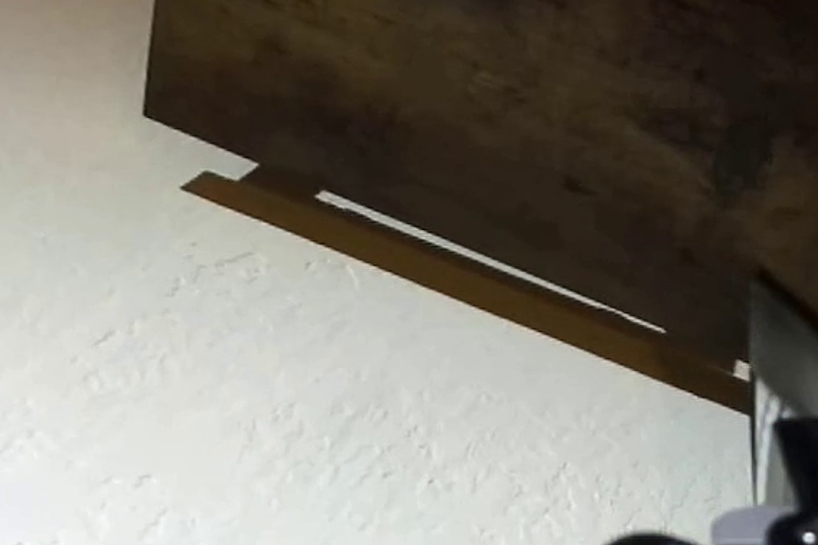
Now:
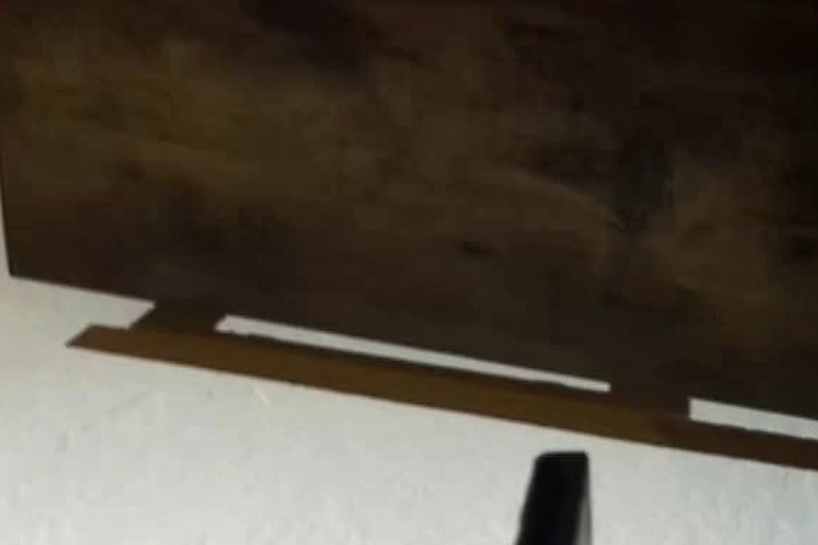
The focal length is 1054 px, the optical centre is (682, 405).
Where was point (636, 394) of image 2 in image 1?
[687, 344]
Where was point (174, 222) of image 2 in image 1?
[305, 100]
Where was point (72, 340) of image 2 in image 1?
[186, 184]
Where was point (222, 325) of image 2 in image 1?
[321, 196]
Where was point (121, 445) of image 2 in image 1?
[225, 299]
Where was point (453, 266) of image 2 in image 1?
[550, 197]
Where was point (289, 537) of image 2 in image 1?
[364, 419]
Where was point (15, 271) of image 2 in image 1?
[147, 112]
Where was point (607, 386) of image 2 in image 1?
[663, 331]
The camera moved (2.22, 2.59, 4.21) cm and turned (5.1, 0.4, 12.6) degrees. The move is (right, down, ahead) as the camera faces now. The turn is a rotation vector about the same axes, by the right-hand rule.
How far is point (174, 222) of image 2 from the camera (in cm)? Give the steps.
Same point in image 1: (305, 100)
Lens distortion: small
Corrected for the turn = (305, 100) rotated by (-5.1, -0.4, -12.6) degrees = (257, 286)
Shift in x = 257 - 174 = 83 px
Pixels from centre = 257 - 682 = -425 px
Depth = (focal length * move right - pixels from centre * move ahead) / shift = (1054 * 2.22 - (-425) * 4.21) / 83 = (2339.88 - (-1789.25)) / 83 = 4129.13 / 83 = 49.7 cm
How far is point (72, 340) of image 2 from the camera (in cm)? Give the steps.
Same point in image 1: (186, 184)
Lens distortion: small
Corrected for the turn = (186, 184) rotated by (-5.1, -0.4, -12.6) degrees = (156, 392)
Shift in x = 156 - 72 = 84 px
Pixels from centre = 156 - 682 = -526 px
Depth = (focal length * move right - pixels from centre * move ahead) / shift = (1054 * 2.22 - (-526) * 4.21) / 84 = (2339.88 - (-2214.46)) / 84 = 4554.34 / 84 = 54.2 cm
